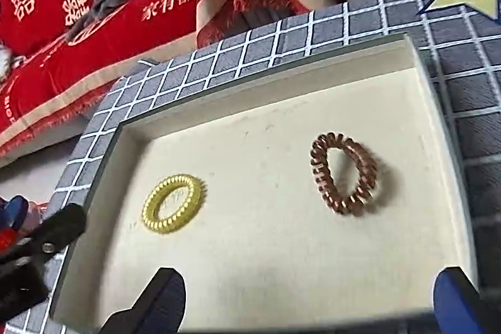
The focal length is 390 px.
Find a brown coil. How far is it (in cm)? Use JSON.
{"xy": [351, 204], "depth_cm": 23.7}
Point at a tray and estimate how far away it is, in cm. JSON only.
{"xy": [263, 258], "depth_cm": 24.1}
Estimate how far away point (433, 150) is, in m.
0.25
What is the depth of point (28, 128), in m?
1.33
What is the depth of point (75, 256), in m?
0.28
